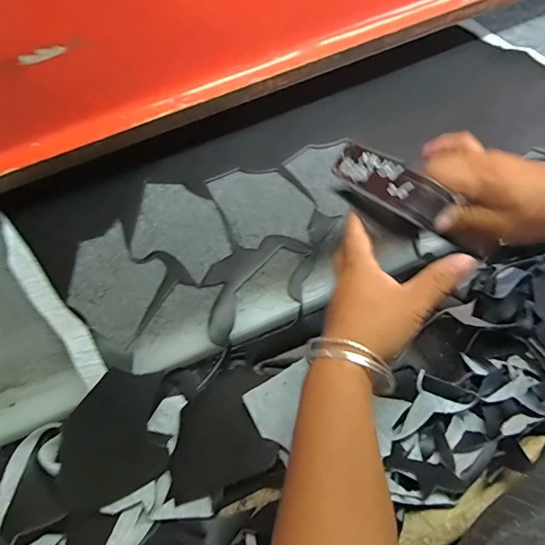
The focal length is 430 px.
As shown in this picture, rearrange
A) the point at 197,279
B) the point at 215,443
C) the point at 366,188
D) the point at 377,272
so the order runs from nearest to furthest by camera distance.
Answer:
the point at 377,272 < the point at 366,188 < the point at 215,443 < the point at 197,279

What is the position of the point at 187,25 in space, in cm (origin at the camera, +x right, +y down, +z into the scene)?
(-8.5, -24.5, 42.7)

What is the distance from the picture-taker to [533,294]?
1.517 ft

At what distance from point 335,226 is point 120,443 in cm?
31.8

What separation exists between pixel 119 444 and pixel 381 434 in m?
0.256

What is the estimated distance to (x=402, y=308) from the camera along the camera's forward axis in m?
0.306

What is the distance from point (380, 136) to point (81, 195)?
382mm

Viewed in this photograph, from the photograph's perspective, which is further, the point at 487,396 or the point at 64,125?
the point at 64,125

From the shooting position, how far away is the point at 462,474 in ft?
1.164

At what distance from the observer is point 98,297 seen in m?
0.451

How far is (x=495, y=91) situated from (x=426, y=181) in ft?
1.042

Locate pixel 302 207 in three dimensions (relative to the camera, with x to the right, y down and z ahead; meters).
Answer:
(0.035, -0.074, 0.492)

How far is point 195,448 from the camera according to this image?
409 millimetres

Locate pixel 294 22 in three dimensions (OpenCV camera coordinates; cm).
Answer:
(2.4, -28.2, 48.5)

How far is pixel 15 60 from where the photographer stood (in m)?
0.377

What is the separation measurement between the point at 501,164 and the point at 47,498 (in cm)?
47.9

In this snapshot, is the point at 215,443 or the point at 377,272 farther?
the point at 215,443

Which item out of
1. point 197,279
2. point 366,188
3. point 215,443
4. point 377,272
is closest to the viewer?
point 377,272

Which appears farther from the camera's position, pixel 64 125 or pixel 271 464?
pixel 64 125

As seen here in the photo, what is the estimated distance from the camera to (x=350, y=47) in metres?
0.508

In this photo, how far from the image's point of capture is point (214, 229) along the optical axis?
48.6 cm

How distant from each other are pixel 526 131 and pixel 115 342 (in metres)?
0.539

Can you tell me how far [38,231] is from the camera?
0.483 m
